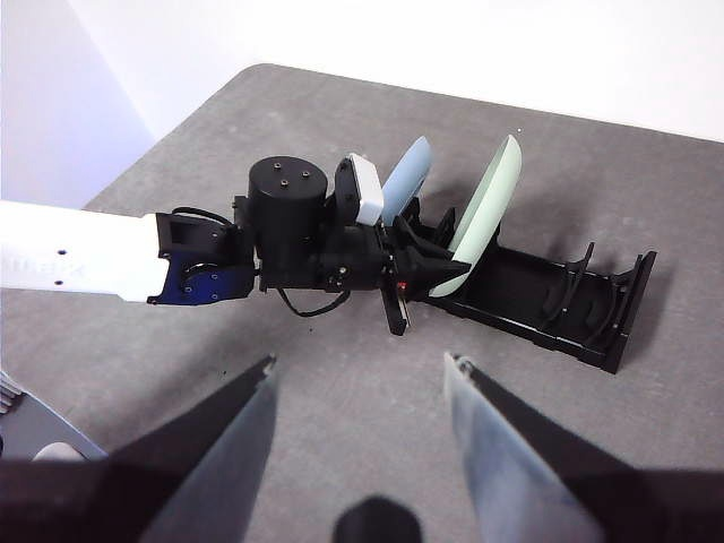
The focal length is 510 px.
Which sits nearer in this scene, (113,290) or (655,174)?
(113,290)

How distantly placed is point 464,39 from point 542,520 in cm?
88.5

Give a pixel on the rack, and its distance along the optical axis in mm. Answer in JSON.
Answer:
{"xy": [532, 287], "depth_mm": 645}

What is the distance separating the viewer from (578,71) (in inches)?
30.90

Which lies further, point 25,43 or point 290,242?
point 25,43

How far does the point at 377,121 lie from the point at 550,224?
15.18 inches

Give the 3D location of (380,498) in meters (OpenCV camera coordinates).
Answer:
(0.010, 0.229, 0.513)

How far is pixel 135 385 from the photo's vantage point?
0.67 metres

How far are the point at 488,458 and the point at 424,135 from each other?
829 millimetres

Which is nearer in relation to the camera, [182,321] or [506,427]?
[506,427]

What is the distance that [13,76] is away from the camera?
1173 millimetres

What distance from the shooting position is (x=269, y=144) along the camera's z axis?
945 mm

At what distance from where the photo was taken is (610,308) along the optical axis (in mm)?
589

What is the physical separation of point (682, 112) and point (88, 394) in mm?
916

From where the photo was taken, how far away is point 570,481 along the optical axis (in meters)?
0.07

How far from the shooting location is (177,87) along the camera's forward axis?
1373 millimetres

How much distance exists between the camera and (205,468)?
0.266 feet

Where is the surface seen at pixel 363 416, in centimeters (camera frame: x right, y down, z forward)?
(-0.8, 17.0, 58.7)
